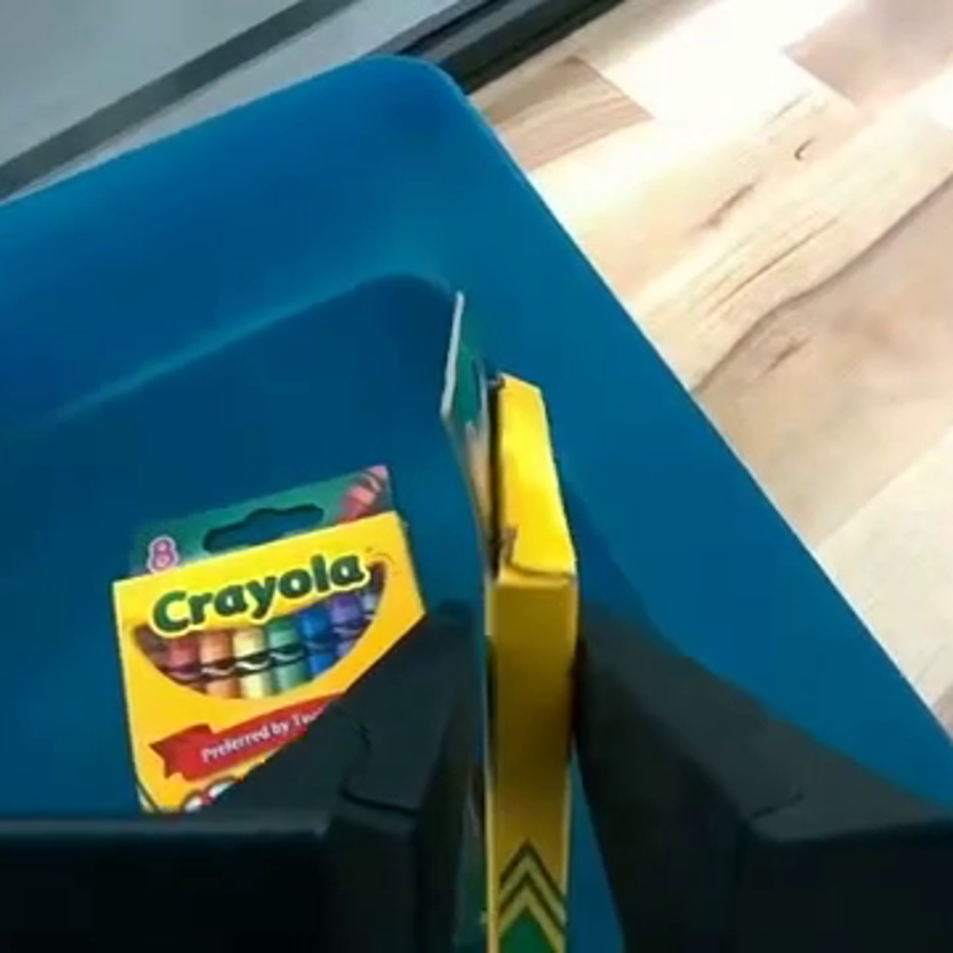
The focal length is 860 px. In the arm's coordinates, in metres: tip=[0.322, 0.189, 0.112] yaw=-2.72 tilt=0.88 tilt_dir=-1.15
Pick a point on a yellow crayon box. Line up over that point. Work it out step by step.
Yellow crayon box: pixel (530, 639)
Spot straight below the gripper: (520, 634)
Error right in the image: about -0.001 m
Error up in the image: about -0.007 m
Image right, in the arm's axes = (cos(yaw), sin(yaw)) = (cos(-2.72), sin(-2.72)) = (-0.912, -0.409)
Image up, in the arm's axes = (-sin(yaw), cos(yaw)) = (0.409, -0.912)
Move = error right * image right + error up * image up = -0.001 * (-0.912, -0.409) + (-0.007) * (0.409, -0.912) = (-0.002, 0.007) m
New position = tip + move = (0.322, 0.189) + (-0.002, 0.007) = (0.320, 0.196) m
Length of the move = sqrt((-0.002)^2 + 0.007^2) = 0.007 m
Already lined up (within 0.02 m)? 0.007 < 0.02, so yes
